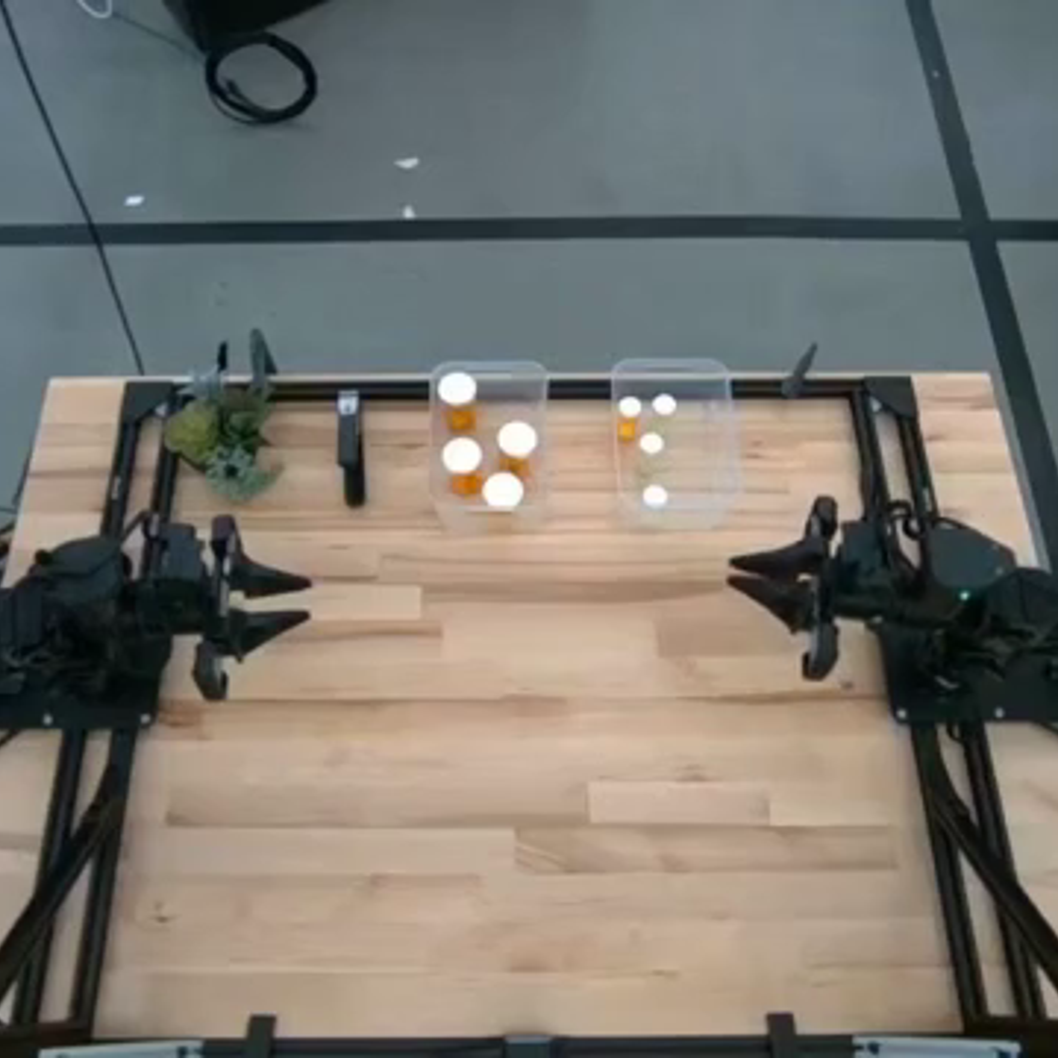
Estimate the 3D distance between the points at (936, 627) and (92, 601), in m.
0.756
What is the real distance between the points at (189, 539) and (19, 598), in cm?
17.5
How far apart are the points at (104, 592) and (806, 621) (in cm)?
63.0
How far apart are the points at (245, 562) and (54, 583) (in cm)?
16.9
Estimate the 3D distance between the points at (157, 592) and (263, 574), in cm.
9.7
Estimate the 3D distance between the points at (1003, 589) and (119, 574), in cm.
79.6
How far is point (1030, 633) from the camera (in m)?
0.851
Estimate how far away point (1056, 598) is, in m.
0.849
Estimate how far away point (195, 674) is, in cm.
82.1
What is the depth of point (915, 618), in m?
0.861
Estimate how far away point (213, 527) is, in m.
0.913
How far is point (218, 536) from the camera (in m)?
0.905
